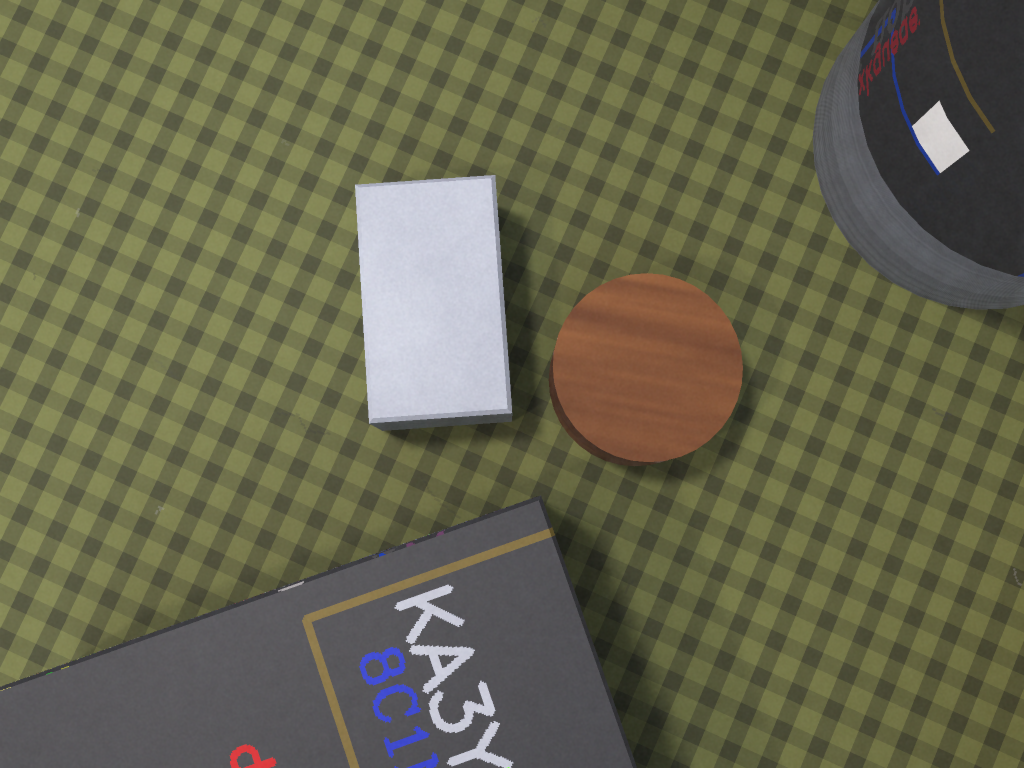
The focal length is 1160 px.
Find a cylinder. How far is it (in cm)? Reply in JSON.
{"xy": [645, 370], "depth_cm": 27.0}
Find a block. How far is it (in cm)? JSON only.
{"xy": [433, 303], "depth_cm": 27.1}
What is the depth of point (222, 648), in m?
0.231
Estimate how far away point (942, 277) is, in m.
0.281
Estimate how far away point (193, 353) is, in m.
0.300
